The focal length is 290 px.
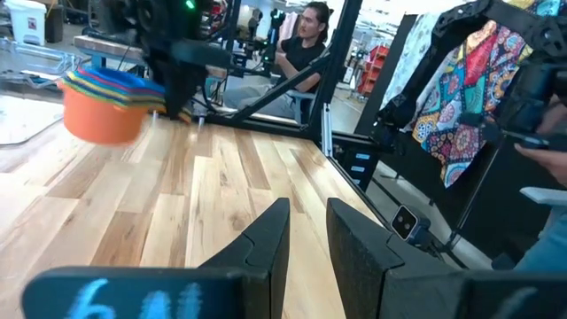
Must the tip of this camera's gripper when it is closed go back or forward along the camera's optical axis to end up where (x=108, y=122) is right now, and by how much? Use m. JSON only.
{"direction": "forward", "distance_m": 0.190}

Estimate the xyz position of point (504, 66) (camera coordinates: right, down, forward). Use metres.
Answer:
(1.596, -0.700, 2.067)

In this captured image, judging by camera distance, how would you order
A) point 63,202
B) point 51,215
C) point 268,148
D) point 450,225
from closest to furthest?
point 51,215 → point 63,202 → point 268,148 → point 450,225

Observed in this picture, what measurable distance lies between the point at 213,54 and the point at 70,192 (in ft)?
0.855

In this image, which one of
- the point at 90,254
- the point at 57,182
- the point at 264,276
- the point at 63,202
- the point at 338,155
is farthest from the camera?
the point at 338,155

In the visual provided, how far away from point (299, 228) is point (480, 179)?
2.403 metres

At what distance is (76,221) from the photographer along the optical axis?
0.321m

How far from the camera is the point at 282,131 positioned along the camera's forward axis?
2.632 ft

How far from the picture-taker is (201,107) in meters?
0.733

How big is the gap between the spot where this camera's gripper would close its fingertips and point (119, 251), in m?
0.275

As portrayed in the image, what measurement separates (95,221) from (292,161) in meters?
0.406

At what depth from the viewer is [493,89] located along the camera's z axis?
214.0 centimetres

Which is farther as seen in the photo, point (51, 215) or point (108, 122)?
point (51, 215)

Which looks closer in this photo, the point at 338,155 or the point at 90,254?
the point at 90,254

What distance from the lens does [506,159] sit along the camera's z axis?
6.837 ft

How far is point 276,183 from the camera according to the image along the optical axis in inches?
20.98

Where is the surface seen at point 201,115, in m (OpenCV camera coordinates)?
(-0.208, -0.116, 0.714)

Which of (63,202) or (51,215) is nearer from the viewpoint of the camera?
(51,215)

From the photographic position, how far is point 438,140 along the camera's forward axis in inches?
104.82

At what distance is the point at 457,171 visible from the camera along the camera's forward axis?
2.363 metres

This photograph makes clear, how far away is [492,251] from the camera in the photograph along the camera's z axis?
2.167 m

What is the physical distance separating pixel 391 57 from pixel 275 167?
3465mm

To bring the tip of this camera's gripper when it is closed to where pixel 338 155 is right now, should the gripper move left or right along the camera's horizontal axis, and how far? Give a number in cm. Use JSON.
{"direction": "right", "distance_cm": 15.2}

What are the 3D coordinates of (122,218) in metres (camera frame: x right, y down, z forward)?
(-0.197, 0.068, 0.346)

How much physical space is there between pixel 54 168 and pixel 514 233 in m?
2.574

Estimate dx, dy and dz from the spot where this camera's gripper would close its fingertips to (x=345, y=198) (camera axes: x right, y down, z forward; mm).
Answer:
(105, 51, 437)

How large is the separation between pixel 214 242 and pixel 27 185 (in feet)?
0.809
